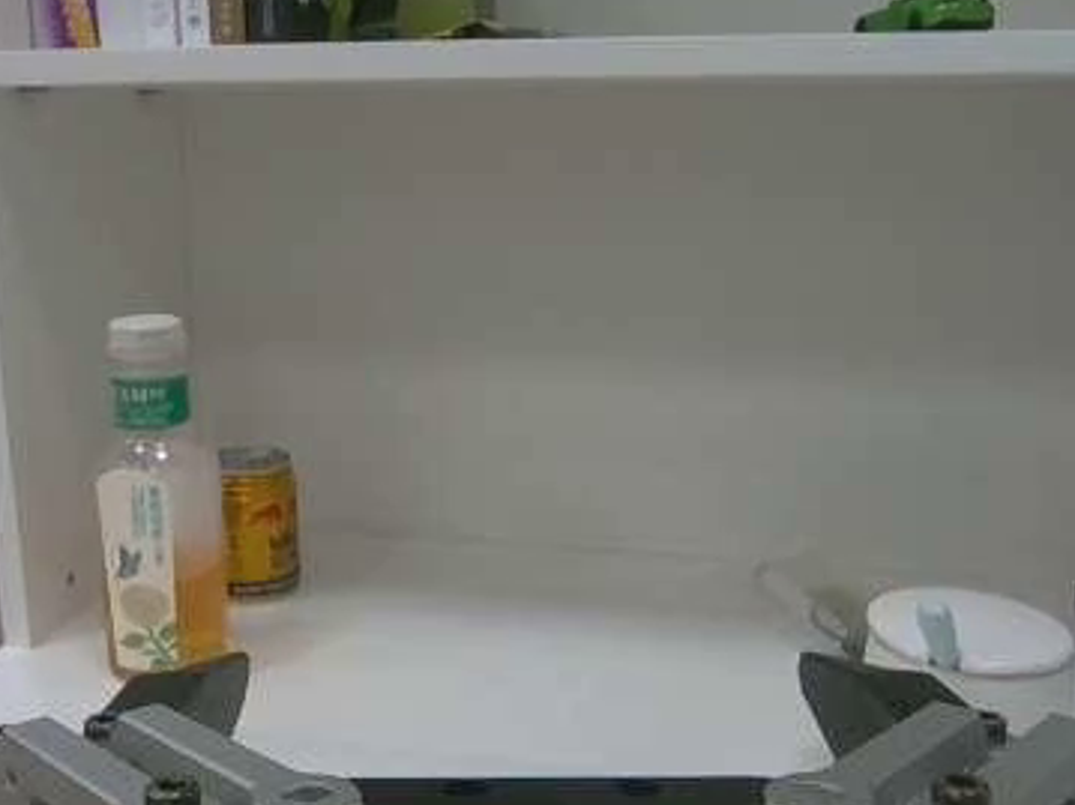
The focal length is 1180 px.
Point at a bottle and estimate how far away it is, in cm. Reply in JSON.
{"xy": [157, 486], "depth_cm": 62.9}
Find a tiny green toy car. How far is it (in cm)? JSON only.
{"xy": [935, 7], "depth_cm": 55.9}
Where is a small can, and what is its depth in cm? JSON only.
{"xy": [259, 477], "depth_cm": 75.1}
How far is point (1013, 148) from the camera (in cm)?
73.2
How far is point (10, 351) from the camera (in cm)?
67.5
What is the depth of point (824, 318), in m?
0.785
